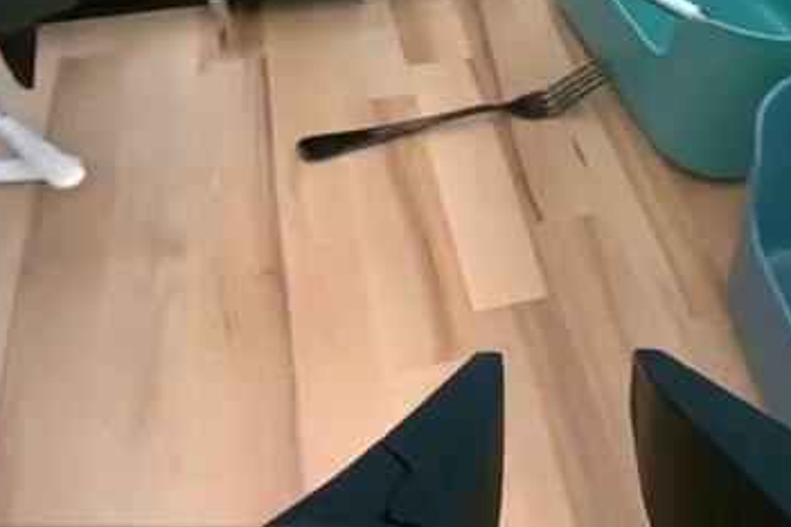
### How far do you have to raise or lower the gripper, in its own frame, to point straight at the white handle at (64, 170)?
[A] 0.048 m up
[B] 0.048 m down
B

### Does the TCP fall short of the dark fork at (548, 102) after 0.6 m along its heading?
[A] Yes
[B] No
B

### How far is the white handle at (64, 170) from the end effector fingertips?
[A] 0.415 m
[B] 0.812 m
A

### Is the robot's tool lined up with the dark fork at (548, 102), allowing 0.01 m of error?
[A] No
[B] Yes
A

